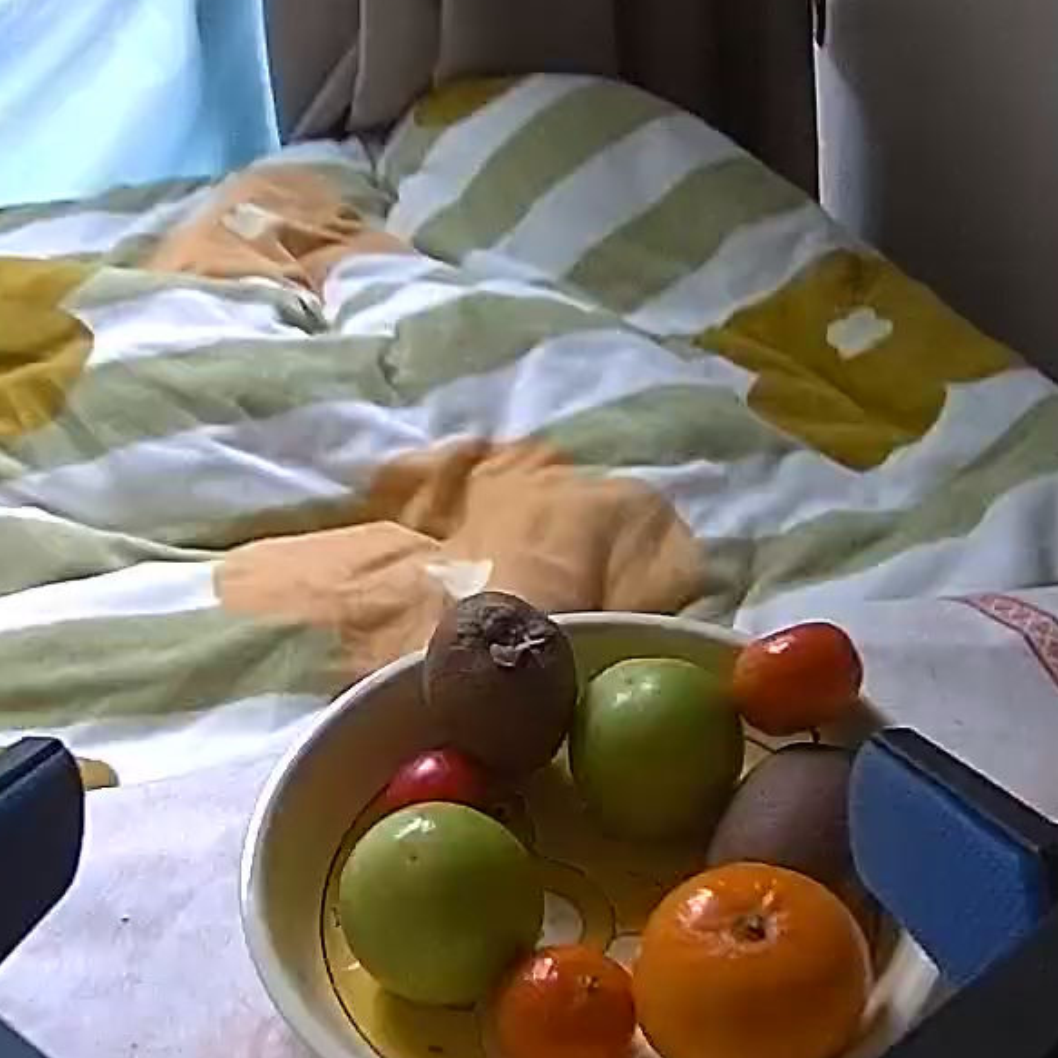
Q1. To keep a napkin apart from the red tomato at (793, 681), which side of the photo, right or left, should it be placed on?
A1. left

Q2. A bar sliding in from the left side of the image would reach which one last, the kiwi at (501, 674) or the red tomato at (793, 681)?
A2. the red tomato

